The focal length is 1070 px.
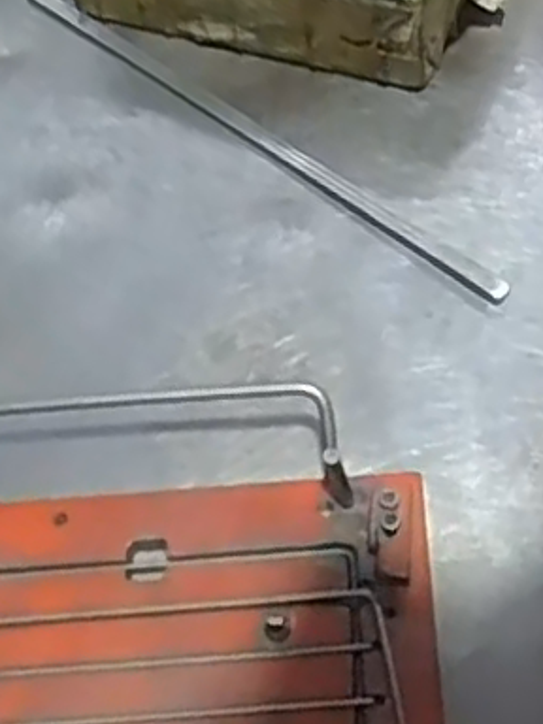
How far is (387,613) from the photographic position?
0.434 m

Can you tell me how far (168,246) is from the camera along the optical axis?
55.8 cm

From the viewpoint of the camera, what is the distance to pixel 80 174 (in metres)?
0.583

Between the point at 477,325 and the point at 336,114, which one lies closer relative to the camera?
the point at 477,325

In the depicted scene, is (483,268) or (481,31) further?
(481,31)

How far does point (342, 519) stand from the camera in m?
0.457

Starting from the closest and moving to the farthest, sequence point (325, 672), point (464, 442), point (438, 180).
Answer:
point (325, 672)
point (464, 442)
point (438, 180)

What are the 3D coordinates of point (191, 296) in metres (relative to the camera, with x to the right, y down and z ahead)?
(-0.040, -0.033, 0.541)

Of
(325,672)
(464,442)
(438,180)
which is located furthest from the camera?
(438,180)

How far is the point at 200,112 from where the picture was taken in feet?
1.947

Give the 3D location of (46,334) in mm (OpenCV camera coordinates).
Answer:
(-108, -14, 534)

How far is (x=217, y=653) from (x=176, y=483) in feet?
0.284

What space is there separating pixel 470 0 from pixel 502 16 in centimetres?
2.2

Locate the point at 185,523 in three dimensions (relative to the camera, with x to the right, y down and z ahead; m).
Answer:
(-0.036, 0.068, 0.469)

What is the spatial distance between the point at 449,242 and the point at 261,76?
0.155m

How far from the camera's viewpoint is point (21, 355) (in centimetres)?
53.0

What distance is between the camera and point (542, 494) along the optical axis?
0.464m

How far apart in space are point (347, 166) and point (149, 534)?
0.705 feet

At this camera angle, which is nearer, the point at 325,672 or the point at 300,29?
the point at 325,672

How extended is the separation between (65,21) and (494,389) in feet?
1.140

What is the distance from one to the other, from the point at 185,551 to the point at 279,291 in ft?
0.457

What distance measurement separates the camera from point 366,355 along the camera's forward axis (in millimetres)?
510

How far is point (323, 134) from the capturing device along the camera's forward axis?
568mm
